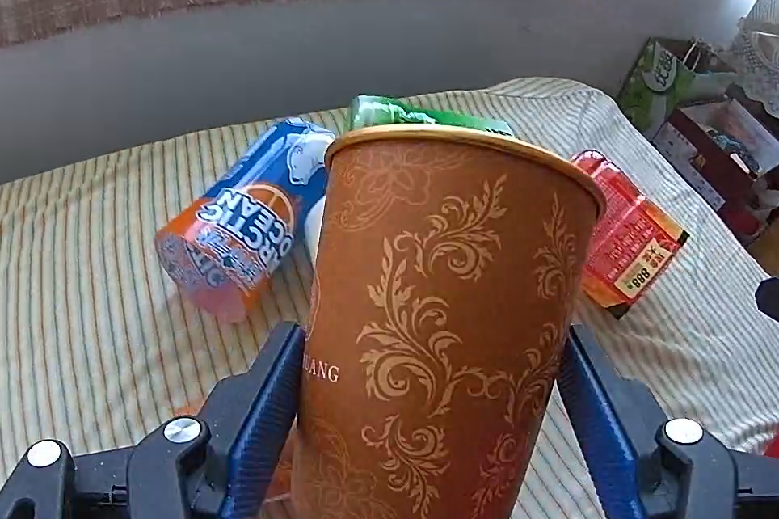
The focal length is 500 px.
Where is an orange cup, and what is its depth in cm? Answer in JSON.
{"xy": [443, 343], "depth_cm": 8.3}
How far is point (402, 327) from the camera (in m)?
0.09
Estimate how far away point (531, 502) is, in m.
0.23
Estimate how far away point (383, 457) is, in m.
0.08
